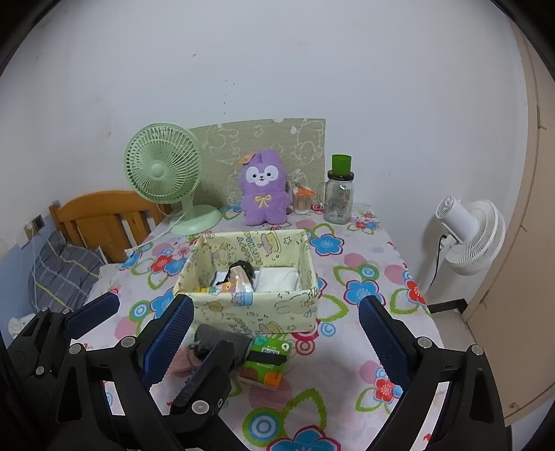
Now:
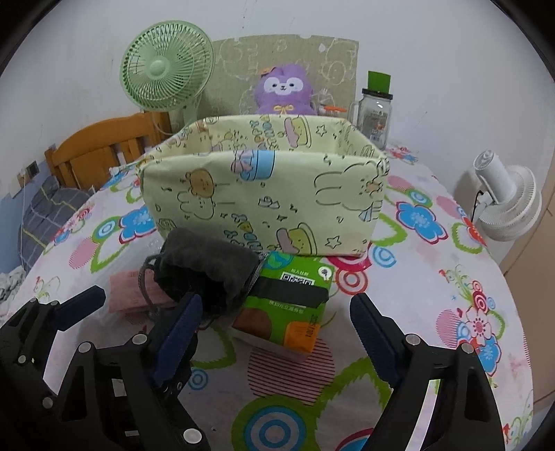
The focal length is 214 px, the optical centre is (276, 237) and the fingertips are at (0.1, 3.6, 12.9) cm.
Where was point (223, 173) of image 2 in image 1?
[227, 303]
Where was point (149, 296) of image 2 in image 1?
[191, 362]
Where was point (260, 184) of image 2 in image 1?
[247, 307]
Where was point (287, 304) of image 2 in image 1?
[265, 364]
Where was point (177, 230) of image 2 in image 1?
[203, 325]
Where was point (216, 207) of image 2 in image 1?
[224, 315]
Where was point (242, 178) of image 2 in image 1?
[237, 304]
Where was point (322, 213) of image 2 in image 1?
[282, 316]
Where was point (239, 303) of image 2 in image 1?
[241, 364]
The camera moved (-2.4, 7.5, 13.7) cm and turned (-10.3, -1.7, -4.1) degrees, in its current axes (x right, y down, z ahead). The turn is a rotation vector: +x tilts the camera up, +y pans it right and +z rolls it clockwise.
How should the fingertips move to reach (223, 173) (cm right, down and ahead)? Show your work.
Match in image 1: (227, 303)
Lens distortion: too large to triangulate
Depth: about 13.7 cm
Right of the camera: about -3.5 cm
Down from the camera: about -4.3 cm
Offset = (right, down, depth) - fingertips = (-3.5, -4.3, 13.7) - (0.1, 3.6, 12.9) = (-3.6, -7.9, 0.8) cm
Between the fingers? no
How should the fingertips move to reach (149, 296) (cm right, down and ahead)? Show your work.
Match in image 1: (191, 362)
Lens distortion: too large to triangulate
Depth: about 14.3 cm
Right of the camera: about -10.0 cm
Down from the camera: about 4.6 cm
Offset = (right, down, depth) - fingertips = (-10.0, 4.6, 14.3) - (0.1, 3.6, 12.9) = (-10.1, 1.0, 1.4) cm
Between the fingers? no
